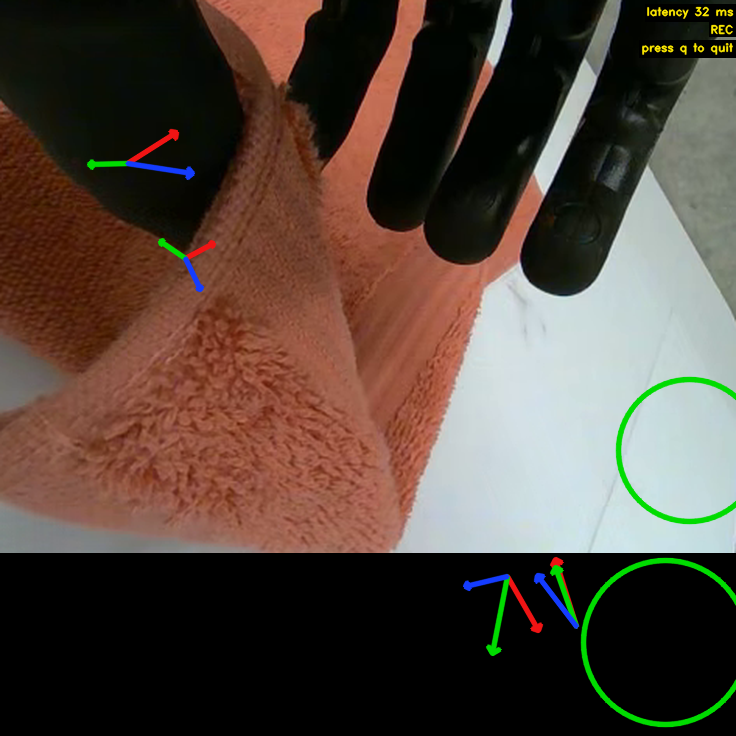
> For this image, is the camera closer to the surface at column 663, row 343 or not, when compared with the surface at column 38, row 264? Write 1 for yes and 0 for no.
0
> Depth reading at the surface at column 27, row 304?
About 15.1 cm
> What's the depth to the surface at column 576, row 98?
About 54.0 cm
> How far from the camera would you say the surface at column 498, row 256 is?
About 33.1 cm
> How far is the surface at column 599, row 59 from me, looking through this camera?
About 61.4 cm
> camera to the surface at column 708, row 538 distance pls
About 38.1 cm
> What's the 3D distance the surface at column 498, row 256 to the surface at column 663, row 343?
About 20.6 cm
